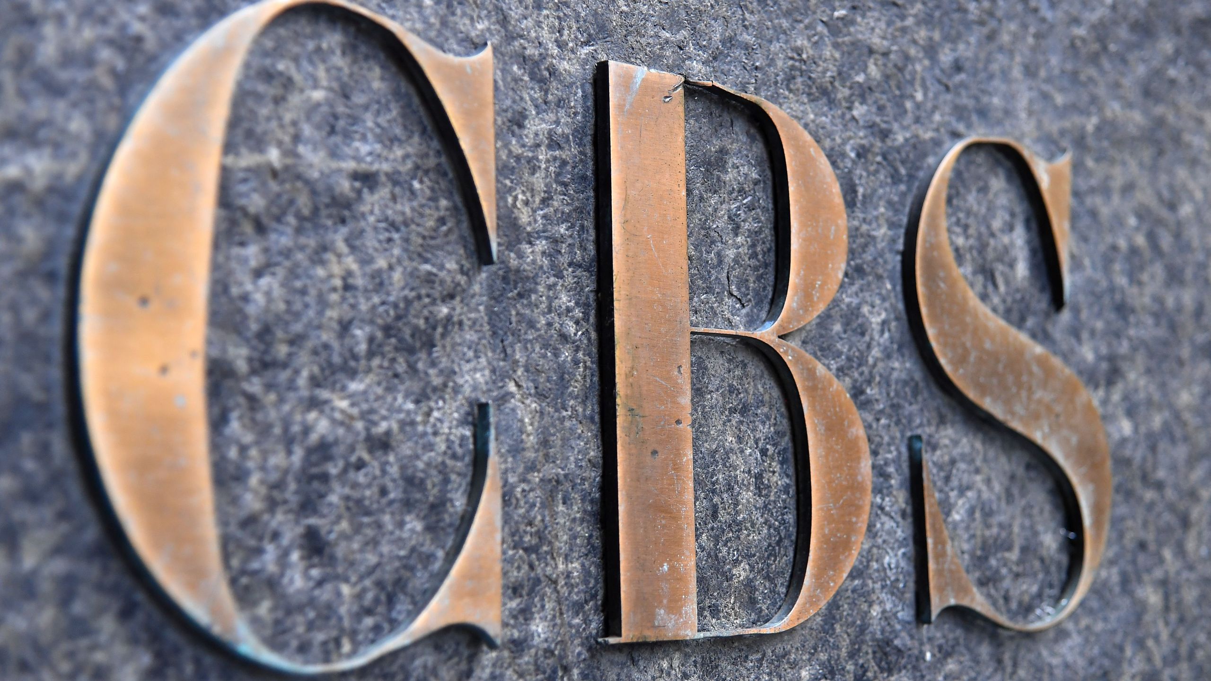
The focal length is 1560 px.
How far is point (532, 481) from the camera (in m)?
0.77
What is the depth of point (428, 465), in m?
0.74
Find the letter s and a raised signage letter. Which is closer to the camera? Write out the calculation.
Letter s: pixel (1002, 384), depth ≈ 94.7 cm
Raised signage letter: pixel (665, 362), depth ≈ 80.5 cm
Compare the depths: 80.5 < 94.7
Closer to the camera: raised signage letter
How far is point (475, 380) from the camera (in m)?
0.76
